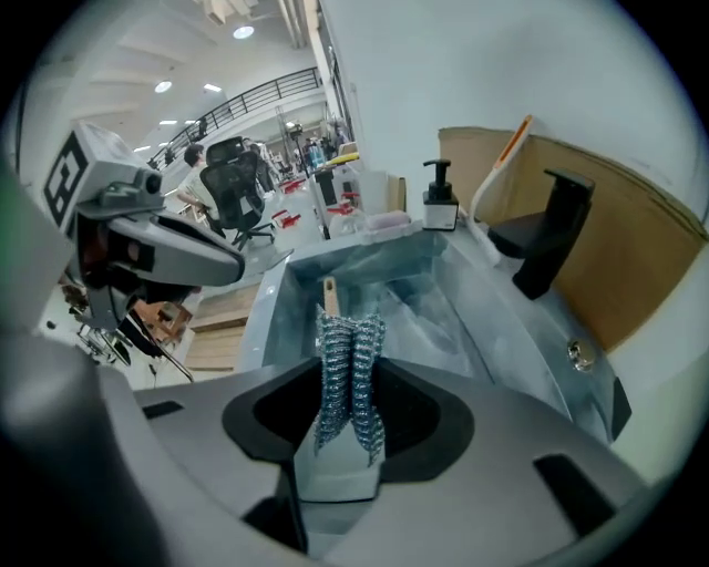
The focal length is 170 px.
[INFO] point (390,181) depth from viewpoint: 92.1cm
[INFO] point (403,319) distance to camera: 34.4cm
[INFO] the scrubber at (349,375) depth (from camera): 9.1cm
[INFO] point (463,222) z-depth: 30.2cm
